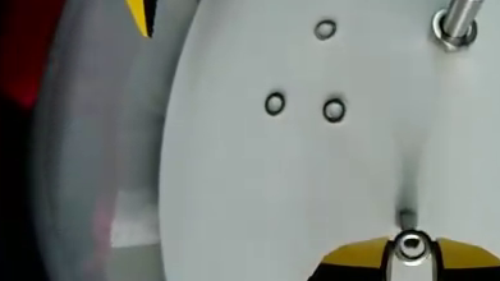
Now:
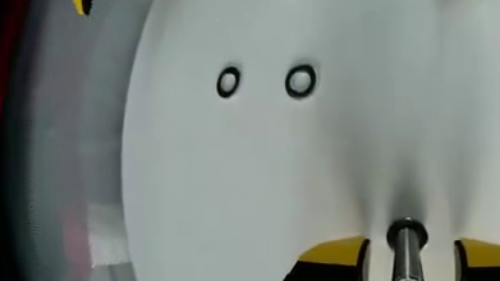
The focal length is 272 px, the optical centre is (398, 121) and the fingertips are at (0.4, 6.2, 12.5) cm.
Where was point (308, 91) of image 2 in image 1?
[340, 118]
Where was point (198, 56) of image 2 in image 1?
[246, 78]
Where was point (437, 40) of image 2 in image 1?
[434, 89]
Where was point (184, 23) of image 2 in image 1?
[229, 46]
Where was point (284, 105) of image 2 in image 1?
[320, 127]
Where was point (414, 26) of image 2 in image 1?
[418, 77]
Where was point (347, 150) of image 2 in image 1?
[367, 170]
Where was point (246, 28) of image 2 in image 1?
[288, 62]
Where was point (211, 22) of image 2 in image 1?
[256, 51]
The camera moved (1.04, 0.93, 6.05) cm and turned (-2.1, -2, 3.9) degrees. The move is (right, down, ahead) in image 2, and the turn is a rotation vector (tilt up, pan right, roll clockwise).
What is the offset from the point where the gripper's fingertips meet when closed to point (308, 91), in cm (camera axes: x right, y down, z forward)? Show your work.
Match in image 1: (340, 118)
Lens distortion: small
With the camera's turn undone = (340, 118) rotated by (2.1, 2, -3.9) degrees = (349, 112)
Parallax in x = 349 - 308 = 41 px
Pixels from centre = 349 - 398 = -49 px
Depth = (focal length * move right - pixels from centre * move ahead) / parallax = (272 * 1.04 - (-49) * 6.05) / 41 = (282.88 - (-296.45)) / 41 = 579.33 / 41 = 14.1 cm
Right of the camera = (x - centre x) * depth / focal length = (308 - 398) * 14.1 / 272 = -4.7 cm
Down from the camera = (y - centre y) * depth / focal length = (91 - 121) * 14.1 / 272 = -1.6 cm
From the fingertips = (right, down, depth) - fingertips = (-4.7, -1.6, 14.1) - (0.4, 6.2, 12.5) = (-5.1, -7.8, 1.6) cm
Between the fingers? no
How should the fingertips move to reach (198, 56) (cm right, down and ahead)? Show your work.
Match in image 1: (246, 78)
Lens distortion: too large to triangulate
Depth by eye: about 14.2 cm
Right of the camera: about -13.3 cm
Down from the camera: about -4.3 cm
From the fingertips = (right, down, depth) - fingertips = (-13.3, -4.3, 14.2) - (0.4, 6.2, 12.5) = (-13.7, -10.5, 1.7) cm
Between the fingers? no
